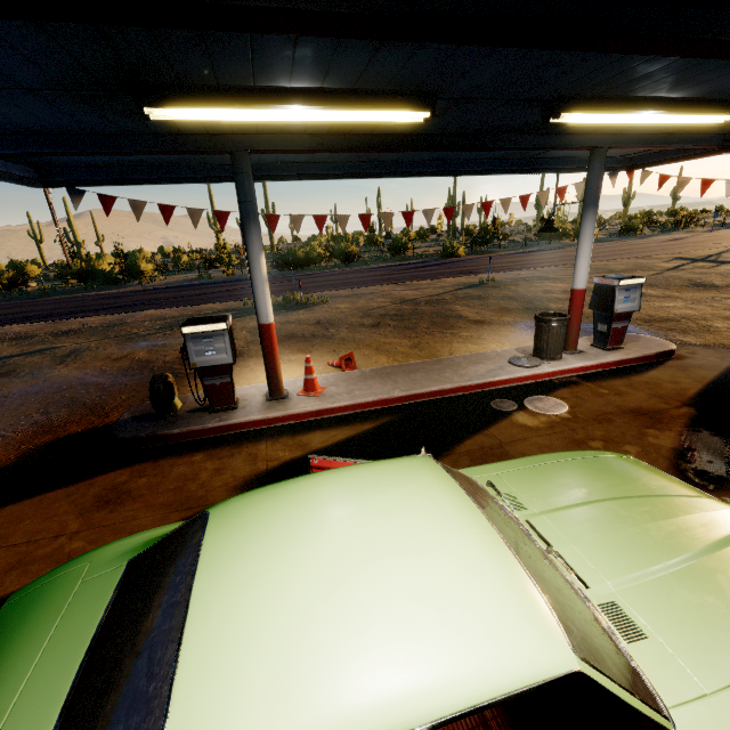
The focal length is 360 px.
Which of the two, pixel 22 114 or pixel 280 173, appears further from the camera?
pixel 280 173

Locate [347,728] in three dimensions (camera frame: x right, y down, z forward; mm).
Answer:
(-58, 1194, 1199)

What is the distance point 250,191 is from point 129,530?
4693 millimetres

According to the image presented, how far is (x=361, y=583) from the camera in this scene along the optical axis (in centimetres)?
161

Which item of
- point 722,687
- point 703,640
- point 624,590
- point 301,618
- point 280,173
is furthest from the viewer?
point 280,173

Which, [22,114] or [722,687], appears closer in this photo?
[722,687]

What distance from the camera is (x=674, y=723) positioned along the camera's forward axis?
1.48 metres

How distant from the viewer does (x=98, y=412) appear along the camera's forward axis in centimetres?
693

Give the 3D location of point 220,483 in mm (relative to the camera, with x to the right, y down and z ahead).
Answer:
(-1856, 1519, 4695)

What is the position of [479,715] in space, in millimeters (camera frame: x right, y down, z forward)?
(601, 1840, 1915)

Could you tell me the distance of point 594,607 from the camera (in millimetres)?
1879

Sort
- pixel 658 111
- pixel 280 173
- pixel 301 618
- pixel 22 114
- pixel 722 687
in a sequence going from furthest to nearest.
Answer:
pixel 280 173, pixel 658 111, pixel 22 114, pixel 722 687, pixel 301 618

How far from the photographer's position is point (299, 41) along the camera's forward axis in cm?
275

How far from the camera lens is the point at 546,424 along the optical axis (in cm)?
558

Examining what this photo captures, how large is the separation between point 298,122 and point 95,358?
28.7 ft

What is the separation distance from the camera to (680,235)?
32125 millimetres

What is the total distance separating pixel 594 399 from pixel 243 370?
7.12 meters

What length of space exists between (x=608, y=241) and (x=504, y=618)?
38.8 meters

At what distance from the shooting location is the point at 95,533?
4000 mm

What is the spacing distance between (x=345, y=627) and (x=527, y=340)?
9.26 m

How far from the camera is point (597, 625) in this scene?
5.80 feet

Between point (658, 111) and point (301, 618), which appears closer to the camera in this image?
point (301, 618)

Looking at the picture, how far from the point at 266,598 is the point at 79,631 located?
1.15m
